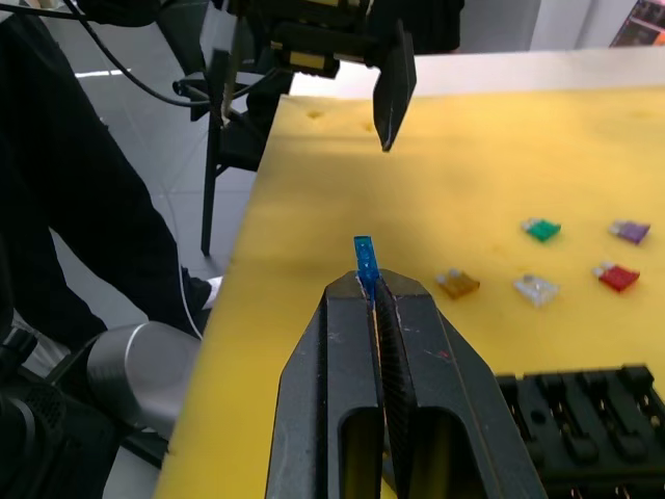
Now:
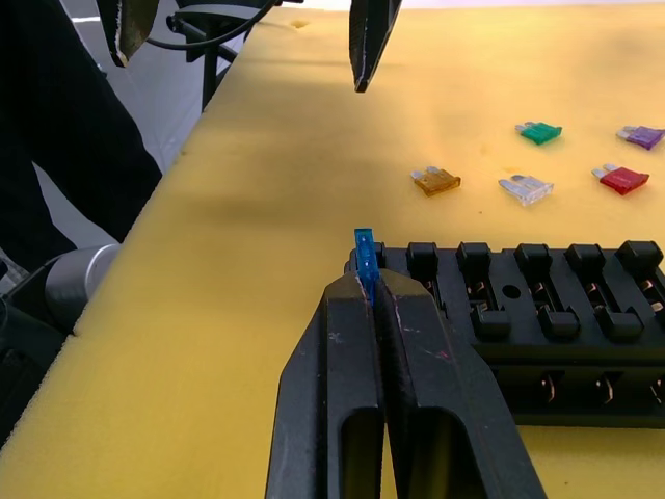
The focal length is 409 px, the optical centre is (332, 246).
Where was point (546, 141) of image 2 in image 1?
[548, 239]
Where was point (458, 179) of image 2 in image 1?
[477, 283]
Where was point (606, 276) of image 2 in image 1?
[611, 396]
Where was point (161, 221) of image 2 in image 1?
[226, 334]
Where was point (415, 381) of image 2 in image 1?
on the gripper
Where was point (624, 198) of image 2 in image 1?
[621, 295]
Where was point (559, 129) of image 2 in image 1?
[559, 225]
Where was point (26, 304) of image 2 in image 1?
[71, 387]
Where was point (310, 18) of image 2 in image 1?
[323, 109]
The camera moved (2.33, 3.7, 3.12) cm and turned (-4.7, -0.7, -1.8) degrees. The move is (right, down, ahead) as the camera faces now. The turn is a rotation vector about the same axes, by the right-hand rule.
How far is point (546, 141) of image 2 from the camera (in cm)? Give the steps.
Same point in image 1: (548, 239)
Lens distortion: small
With the camera's turn undone = (548, 239) rotated by (4.7, 0.7, 1.8) degrees = (556, 212)
Disparity in y = 212 - 141 = 71 px
Pixels from centre = 212 - 246 = -34 px
Depth = (focal length * move down - pixels from centre * move ahead) / disparity = (409 * 3.7 - (-34) * 3.12) / 71 = (1513.3 - (-106.08)) / 71 = 1619.38 / 71 = 22.8 cm
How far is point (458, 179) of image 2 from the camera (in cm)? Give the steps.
Same point in image 1: (477, 283)
Lens distortion: small
With the camera's turn undone = (477, 283) rotated by (4.7, 0.7, 1.8) degrees = (481, 254)
Disparity in y = 254 - 179 = 75 px
Pixels from centre = 254 - 246 = 8 px
Depth = (focal length * move down - pixels from centre * move ahead) / disparity = (409 * 3.7 - 8 * 3.12) / 75 = (1513.3 - 24.96) / 75 = 1488.34 / 75 = 19.8 cm
